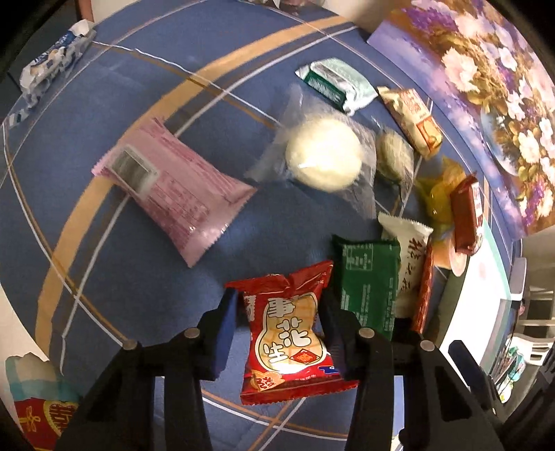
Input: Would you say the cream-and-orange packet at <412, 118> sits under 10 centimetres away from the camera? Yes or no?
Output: No.
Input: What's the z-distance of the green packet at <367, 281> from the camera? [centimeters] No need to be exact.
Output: 13
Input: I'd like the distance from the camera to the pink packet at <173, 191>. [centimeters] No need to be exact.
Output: 11
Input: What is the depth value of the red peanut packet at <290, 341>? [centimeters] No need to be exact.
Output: 9
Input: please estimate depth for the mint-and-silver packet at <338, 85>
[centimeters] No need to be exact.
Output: 15
